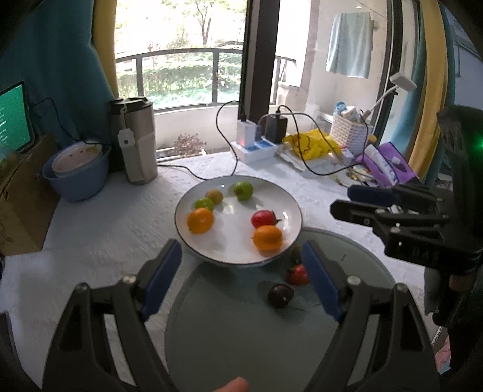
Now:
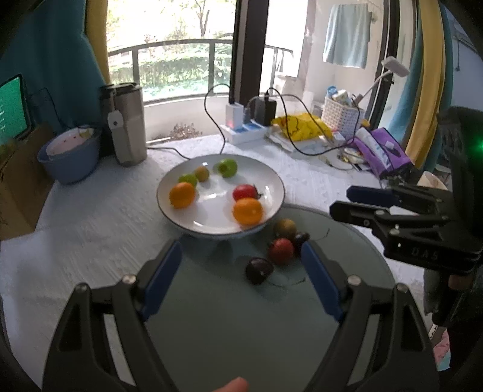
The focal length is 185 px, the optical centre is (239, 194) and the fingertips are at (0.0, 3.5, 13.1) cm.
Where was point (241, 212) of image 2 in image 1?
[261, 239]
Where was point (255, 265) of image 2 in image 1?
[278, 291]
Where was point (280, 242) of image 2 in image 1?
[299, 268]
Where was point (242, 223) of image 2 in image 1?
[263, 251]
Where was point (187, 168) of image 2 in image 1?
[203, 191]
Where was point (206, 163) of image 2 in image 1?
[222, 186]
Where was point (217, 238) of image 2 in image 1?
[238, 267]
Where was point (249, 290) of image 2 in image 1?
[271, 314]
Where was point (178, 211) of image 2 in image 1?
[196, 237]
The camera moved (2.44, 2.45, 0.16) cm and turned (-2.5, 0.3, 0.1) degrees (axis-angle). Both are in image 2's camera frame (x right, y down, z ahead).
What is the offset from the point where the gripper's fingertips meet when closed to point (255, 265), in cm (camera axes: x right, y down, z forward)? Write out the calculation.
Same point in image 1: (278, 291)
Lens distortion: too large to triangulate
Depth by eye ≈ 17.6 cm
Right of the camera ≈ 1.6 cm
Down from the camera ≈ 7.1 cm
Offset = (right, down, depth) - fingertips = (1.6, 7.1, 17.6) - (0.0, 3.5, 13.1) = (1.6, 3.6, 4.5) cm
Would closing now pinch that exact spot? no
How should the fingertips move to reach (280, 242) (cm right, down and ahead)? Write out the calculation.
Same point in image 1: (299, 268)
Lens distortion: too large to triangulate
Depth by eye ≈ 19.3 cm
Right of the camera ≈ 4.4 cm
Down from the camera ≈ 5.3 cm
Offset = (right, down, depth) - fingertips = (4.4, 5.3, 19.3) - (0.0, 3.5, 13.1) = (4.4, 1.8, 6.2) cm
Would closing now pinch that exact spot? no
